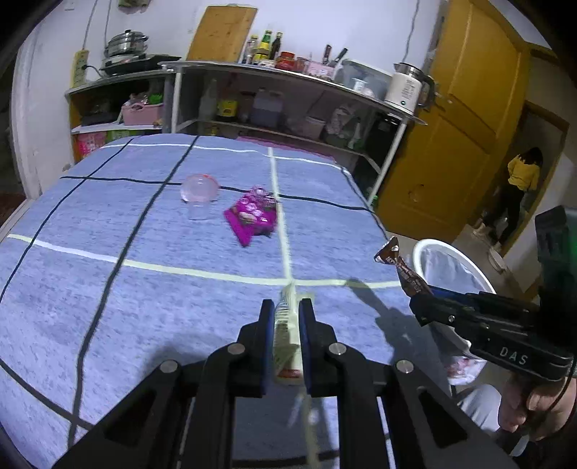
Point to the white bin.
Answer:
[422, 253]

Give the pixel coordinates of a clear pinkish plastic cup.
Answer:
(199, 189)

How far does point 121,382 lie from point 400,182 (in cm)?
134.3

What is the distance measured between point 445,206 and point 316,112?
3.353 ft

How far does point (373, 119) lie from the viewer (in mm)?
1111

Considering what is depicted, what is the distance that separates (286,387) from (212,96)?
4.106ft

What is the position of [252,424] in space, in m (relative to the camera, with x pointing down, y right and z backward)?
(0.115, -0.022, -0.110)

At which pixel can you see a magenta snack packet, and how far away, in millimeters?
(252, 217), 228 millimeters

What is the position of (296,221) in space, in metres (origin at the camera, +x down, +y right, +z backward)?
(-0.034, 0.014, -0.279)

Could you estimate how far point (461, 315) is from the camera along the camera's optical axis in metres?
0.11

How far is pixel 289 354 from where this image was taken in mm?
117

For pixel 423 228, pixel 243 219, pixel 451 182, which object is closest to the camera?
pixel 243 219

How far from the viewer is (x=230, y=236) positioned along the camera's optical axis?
234mm

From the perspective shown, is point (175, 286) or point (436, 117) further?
point (436, 117)

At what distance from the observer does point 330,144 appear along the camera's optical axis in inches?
44.10

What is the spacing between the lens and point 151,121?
2.405ft

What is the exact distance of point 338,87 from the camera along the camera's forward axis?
0.69 meters

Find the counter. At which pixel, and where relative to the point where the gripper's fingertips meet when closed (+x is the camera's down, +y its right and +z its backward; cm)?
(108, 224), offset (-6.3, -20.6, -6.7)

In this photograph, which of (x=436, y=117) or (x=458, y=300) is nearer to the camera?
(x=458, y=300)

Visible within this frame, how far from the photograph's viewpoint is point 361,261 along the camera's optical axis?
25.2 cm

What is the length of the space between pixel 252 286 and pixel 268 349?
0.388 feet
